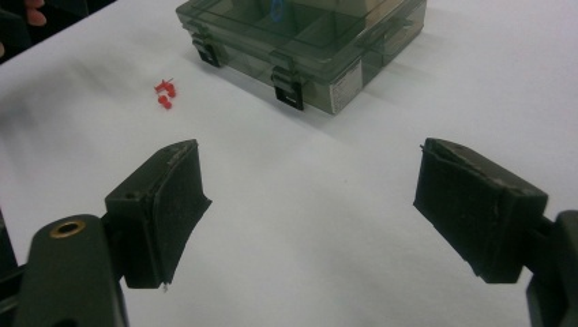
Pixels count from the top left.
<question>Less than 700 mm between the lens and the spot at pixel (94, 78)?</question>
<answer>yes</answer>
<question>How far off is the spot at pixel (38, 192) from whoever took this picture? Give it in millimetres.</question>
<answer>251 mm</answer>
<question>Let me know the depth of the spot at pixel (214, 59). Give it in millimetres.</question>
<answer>290 mm</answer>
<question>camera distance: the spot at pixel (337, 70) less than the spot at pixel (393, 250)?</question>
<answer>no</answer>
